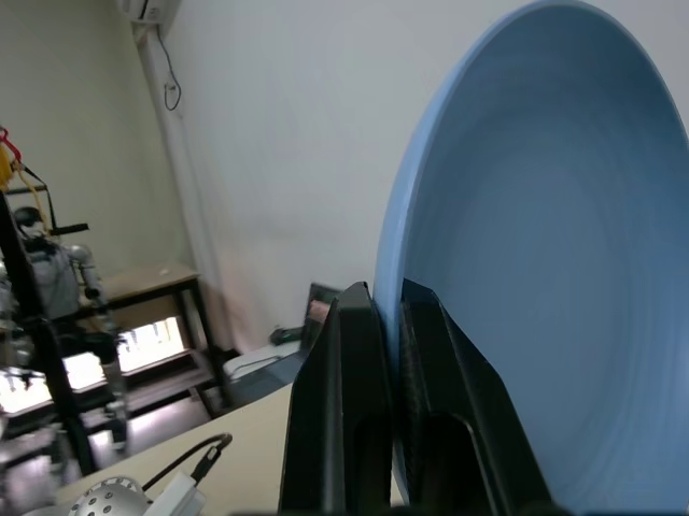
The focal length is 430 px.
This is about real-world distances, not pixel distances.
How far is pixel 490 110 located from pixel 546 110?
3.3 centimetres

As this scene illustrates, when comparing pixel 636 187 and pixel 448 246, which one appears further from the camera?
pixel 636 187

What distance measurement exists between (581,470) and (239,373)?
1027 millimetres

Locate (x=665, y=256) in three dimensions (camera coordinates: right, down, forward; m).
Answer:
(0.136, -0.001, 0.175)

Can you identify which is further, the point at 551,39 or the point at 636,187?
the point at 636,187

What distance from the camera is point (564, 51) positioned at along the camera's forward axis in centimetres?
12.9

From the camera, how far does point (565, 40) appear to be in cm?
12.5

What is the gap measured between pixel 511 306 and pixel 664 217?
0.09 meters

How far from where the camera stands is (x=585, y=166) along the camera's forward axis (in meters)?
0.16

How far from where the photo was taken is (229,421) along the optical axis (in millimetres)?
682

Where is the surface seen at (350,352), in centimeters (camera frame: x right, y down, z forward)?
(0.2, 1.5, 6.9)

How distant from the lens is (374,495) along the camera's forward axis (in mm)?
66

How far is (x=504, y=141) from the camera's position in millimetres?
134

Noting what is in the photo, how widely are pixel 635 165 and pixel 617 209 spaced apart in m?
0.02

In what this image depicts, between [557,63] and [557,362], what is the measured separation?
104mm

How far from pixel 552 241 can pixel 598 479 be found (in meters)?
0.09

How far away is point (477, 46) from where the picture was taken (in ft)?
0.30

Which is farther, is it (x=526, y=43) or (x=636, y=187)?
(x=636, y=187)

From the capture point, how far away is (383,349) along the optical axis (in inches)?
3.02

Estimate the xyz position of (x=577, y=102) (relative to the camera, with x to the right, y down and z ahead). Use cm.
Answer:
(8.3, -5.5, 14.7)

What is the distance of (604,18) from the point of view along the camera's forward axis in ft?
0.41
